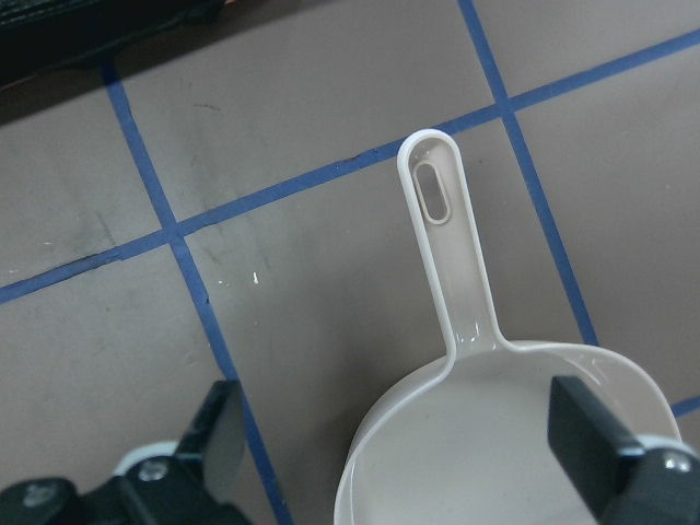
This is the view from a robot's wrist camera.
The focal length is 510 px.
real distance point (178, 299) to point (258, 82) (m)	0.153
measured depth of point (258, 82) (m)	0.340
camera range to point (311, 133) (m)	0.342
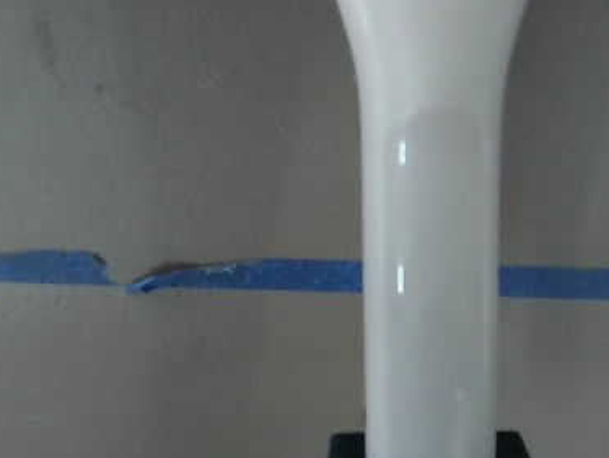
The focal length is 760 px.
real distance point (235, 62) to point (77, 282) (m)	0.073
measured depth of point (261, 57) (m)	0.172
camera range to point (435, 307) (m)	0.119
